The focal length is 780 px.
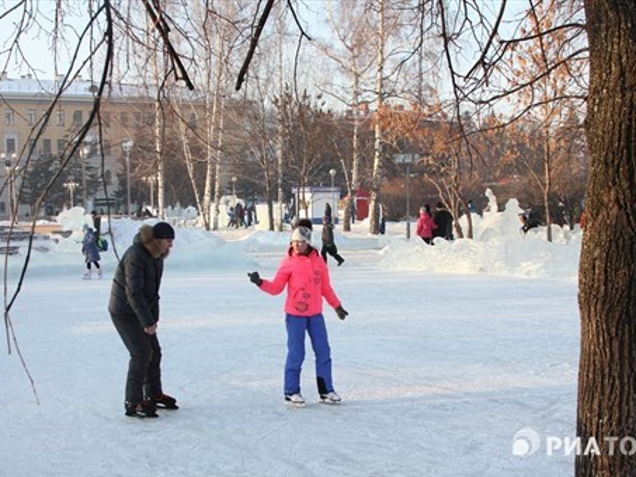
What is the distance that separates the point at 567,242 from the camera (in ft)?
73.7

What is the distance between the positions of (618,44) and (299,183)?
95.2 feet

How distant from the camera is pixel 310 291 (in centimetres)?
627

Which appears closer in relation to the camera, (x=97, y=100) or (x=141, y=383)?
(x=97, y=100)

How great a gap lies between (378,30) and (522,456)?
393cm

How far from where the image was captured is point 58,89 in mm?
2801

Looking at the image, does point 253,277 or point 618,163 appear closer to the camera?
point 618,163

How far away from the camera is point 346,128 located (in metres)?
32.9

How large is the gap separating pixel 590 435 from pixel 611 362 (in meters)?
0.32

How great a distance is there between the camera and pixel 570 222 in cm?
3261

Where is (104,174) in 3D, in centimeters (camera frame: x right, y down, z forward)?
(-78, -23, 282)

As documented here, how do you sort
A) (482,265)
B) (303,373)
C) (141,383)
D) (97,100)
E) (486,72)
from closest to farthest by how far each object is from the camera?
(97,100), (486,72), (141,383), (303,373), (482,265)

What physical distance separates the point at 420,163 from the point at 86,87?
23687mm

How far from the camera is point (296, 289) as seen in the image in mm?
6263

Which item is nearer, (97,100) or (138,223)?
(97,100)

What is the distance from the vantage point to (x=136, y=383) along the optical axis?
5.88 metres

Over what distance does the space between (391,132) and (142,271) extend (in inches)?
848

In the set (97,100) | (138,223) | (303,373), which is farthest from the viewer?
(138,223)

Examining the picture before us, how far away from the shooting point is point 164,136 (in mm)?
3322

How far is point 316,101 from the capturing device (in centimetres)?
2901

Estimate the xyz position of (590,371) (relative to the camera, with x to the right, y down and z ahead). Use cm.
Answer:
(104, 51, 301)

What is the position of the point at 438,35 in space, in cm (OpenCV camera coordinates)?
(60, -101, 390)

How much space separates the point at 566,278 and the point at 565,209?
1852 cm
